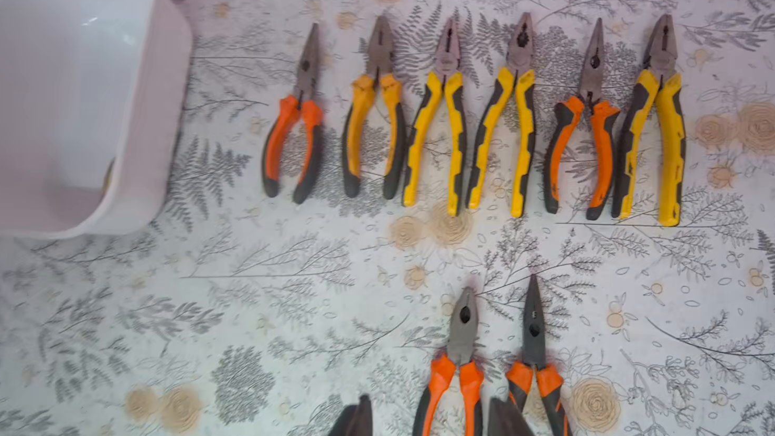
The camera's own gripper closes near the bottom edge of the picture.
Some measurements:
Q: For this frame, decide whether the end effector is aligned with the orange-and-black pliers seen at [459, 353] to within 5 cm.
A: No.
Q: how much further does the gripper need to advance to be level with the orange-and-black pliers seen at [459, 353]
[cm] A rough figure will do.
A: 15 cm.
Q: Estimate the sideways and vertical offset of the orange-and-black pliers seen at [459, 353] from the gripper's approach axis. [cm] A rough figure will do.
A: 3 cm right, then 13 cm down.
